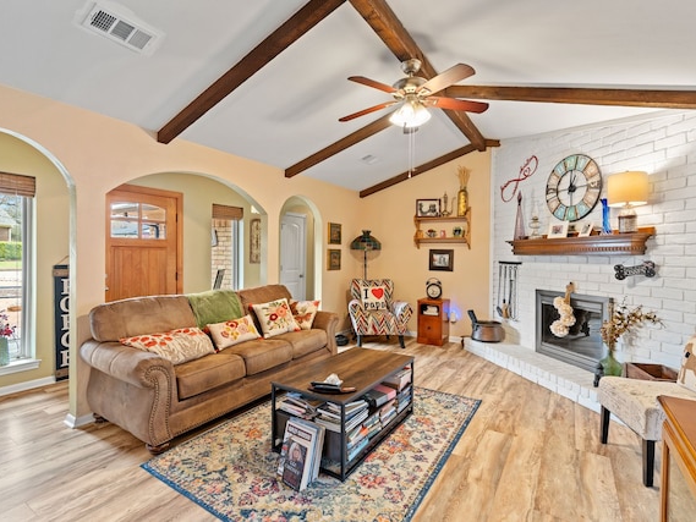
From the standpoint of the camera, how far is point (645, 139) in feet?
10.9

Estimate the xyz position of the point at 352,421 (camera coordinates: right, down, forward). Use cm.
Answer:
(3, 97, 220)

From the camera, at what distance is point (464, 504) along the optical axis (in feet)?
6.36

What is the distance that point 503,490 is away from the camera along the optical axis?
2051 millimetres

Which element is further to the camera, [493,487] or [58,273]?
[58,273]

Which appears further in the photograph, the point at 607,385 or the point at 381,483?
the point at 607,385

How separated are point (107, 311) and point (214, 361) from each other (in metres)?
0.89

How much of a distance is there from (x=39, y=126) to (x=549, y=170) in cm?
484

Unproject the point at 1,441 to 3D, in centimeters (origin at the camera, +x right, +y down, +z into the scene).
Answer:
(-235, 123, 246)

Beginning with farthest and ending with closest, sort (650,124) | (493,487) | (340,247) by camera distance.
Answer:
(340,247)
(650,124)
(493,487)

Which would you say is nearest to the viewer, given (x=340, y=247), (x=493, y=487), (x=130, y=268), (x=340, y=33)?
(x=493, y=487)

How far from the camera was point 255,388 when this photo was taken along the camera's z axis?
303cm

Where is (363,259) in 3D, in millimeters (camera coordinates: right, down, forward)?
(268, -22, 6237)

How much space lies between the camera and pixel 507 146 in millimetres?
4941

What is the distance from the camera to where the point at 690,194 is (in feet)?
9.69

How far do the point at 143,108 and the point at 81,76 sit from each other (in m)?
0.48

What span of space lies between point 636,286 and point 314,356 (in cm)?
310

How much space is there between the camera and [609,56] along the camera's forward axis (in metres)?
2.33

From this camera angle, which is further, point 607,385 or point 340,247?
point 340,247

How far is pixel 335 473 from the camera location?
83.6 inches

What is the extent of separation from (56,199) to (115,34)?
7.37 ft

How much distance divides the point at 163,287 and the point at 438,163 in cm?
425

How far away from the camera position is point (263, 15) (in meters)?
2.20
